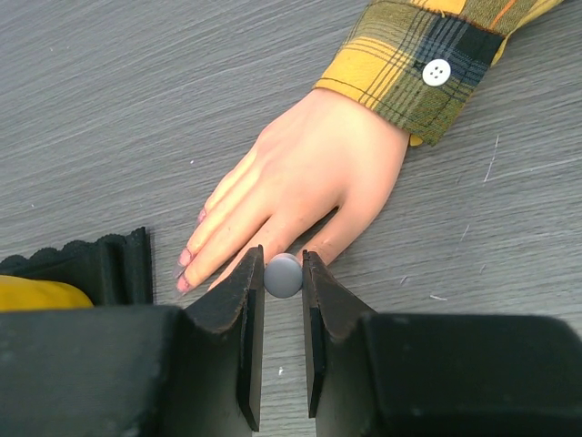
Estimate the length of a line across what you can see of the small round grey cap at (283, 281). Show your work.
Actual span ≈ 1.7 cm
Edge pixels: (283, 253), (283, 298)
Apparent span = 298 − 253 = 45 px
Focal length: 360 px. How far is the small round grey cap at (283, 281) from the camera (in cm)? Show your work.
Depth = focal length × actual span / apparent span = 360 × 1.7 / 45 = 13.6 cm
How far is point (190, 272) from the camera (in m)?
0.216
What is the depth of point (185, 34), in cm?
28.6
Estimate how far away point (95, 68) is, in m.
0.310
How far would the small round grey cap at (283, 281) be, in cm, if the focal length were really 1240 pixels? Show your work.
Depth = focal length × actual span / apparent span = 1240 × 1.7 / 45 = 46.8 cm
